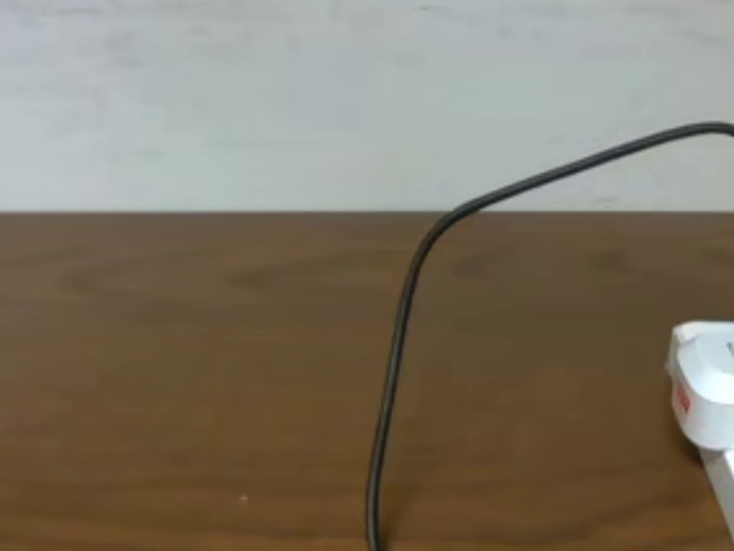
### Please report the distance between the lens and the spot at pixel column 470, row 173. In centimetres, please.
60.7cm.

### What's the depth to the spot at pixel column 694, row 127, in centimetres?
53.6cm.

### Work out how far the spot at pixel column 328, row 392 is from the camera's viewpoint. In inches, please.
16.7in.

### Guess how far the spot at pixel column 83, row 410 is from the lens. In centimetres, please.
43.0cm.

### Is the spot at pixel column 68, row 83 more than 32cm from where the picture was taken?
Yes.

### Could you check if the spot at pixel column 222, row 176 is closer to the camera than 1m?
Yes.

